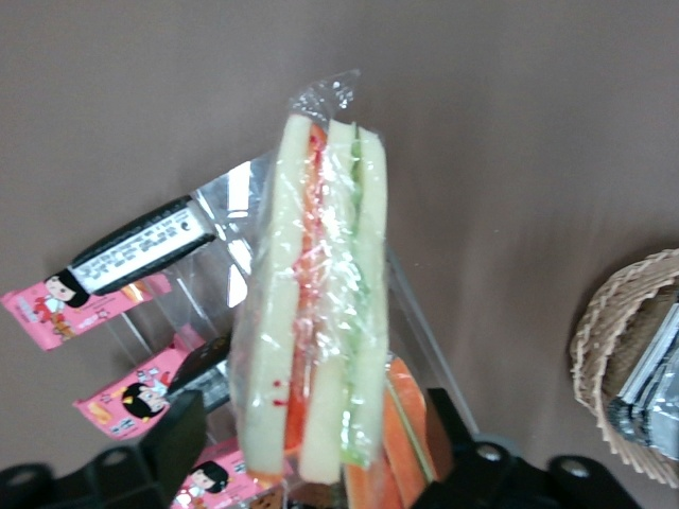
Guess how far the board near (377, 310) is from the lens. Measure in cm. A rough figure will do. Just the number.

Can't see any board.

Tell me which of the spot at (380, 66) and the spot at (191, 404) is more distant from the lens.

spot at (380, 66)

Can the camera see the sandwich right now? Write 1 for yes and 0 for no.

1

